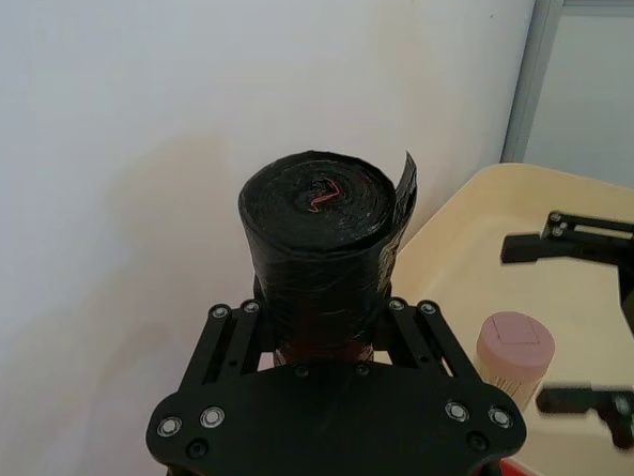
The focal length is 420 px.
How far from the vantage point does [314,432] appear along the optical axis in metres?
0.11

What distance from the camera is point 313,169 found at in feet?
0.46

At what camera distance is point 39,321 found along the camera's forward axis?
16.0 cm

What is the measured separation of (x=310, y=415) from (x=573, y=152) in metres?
0.79

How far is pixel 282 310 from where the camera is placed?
0.464 ft

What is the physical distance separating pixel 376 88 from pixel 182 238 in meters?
0.20

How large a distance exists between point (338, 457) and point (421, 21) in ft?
1.17

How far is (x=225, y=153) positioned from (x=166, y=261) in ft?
0.21

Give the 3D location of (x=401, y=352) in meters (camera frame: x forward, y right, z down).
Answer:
(0.149, 0.030, 0.040)

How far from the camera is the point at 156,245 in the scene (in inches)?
7.80

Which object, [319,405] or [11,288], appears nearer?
[319,405]

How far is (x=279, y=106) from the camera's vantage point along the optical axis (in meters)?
0.24

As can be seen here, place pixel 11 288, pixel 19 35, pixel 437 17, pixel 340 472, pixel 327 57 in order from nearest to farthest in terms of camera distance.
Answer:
1. pixel 340 472
2. pixel 19 35
3. pixel 11 288
4. pixel 327 57
5. pixel 437 17

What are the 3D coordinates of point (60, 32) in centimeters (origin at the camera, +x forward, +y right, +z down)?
(13.7, -8.6, -6.9)

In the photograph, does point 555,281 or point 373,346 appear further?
point 555,281

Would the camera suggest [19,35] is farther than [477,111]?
No

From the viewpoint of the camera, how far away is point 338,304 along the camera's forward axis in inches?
5.26

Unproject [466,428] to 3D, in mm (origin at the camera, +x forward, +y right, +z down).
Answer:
(106, 38, 48)

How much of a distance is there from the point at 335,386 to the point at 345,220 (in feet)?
0.15

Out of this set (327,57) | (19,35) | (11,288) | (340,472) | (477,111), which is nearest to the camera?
(340,472)

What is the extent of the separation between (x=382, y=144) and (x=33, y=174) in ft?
0.91

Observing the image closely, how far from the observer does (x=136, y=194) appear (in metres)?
0.18

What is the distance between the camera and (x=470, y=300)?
0.45 m
